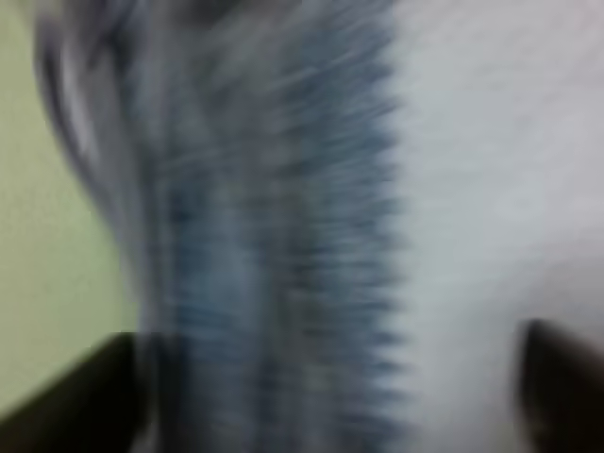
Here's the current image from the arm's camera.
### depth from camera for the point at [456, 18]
Estimated at 23cm.

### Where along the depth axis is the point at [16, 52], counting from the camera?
23cm from the camera.

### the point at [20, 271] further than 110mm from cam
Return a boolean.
true

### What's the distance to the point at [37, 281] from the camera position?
Roughly 23cm.

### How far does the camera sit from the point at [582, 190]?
It's 22cm away.

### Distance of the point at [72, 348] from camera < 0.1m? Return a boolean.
false

